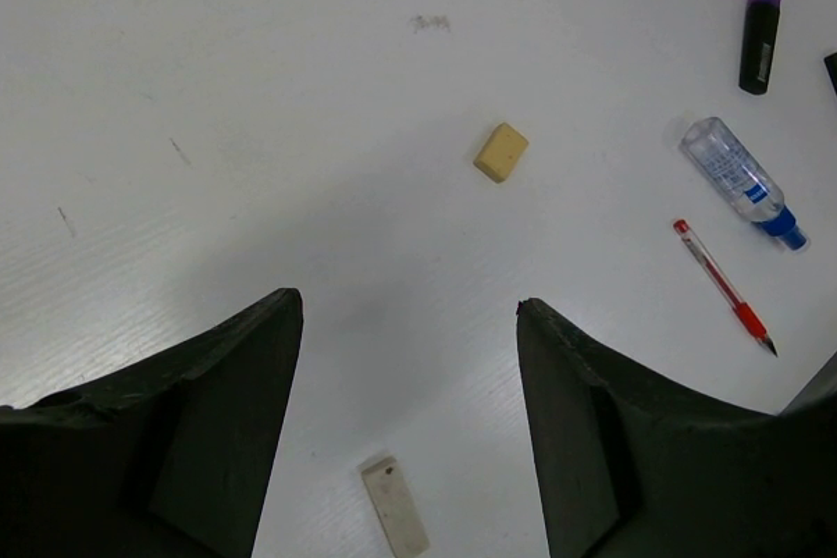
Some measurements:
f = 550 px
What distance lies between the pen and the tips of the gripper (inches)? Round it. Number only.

14

